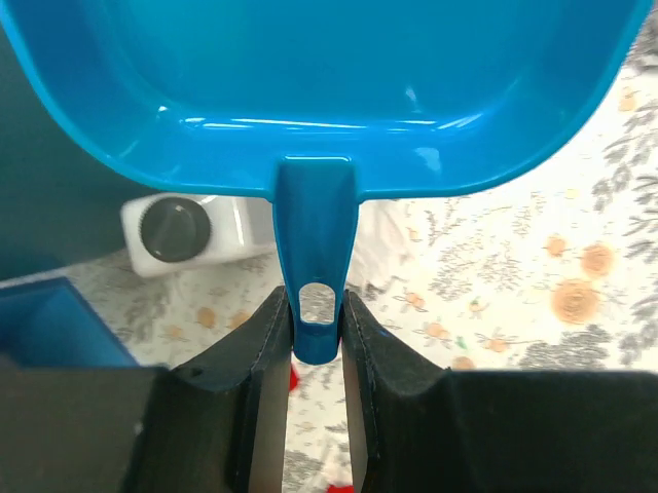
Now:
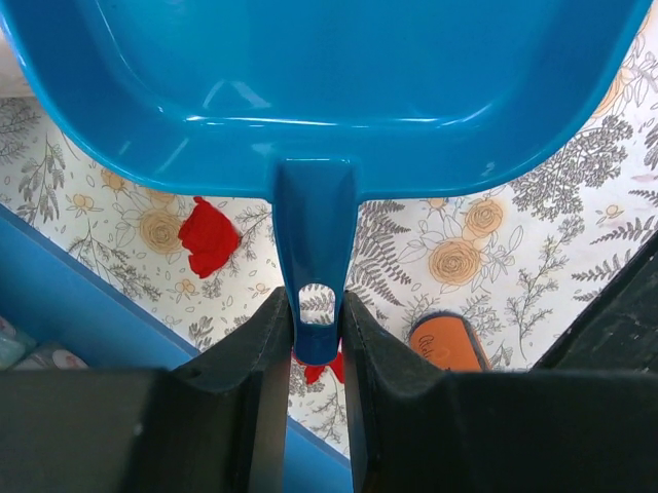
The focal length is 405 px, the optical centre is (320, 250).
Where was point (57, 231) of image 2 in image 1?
[144, 352]
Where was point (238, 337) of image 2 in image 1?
on the gripper
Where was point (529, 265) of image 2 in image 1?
hidden
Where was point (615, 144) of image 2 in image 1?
[598, 345]
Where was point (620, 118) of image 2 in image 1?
[600, 327]
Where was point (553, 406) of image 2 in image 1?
on the gripper
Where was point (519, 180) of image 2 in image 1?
[526, 363]
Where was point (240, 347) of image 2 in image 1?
on the gripper
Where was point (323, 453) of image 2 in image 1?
out of view
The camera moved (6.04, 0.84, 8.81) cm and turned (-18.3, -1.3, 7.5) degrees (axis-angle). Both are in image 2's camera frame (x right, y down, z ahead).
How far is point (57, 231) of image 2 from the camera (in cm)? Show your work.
Match in image 1: (144, 352)
Lens distortion: small
With the camera's turn undone = (144, 352) rotated by (18.3, 1.3, -7.5) degrees = (167, 241)
Parallax in x = 167 - 57 = 110 px
Pixels from centre = 167 - 320 = -153 px
Depth = (focal length · move right - pixels from centre · move ahead) / parallax = (405 · 6.04 - (-153) · 8.81) / 110 = (2446.2 - (-1347.93)) / 110 = 3794.13 / 110 = 34.5 cm
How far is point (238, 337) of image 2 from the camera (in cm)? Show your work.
Match in image 1: it moves with the camera, so can't triangulate
Depth by eye ≈ 9.7 cm
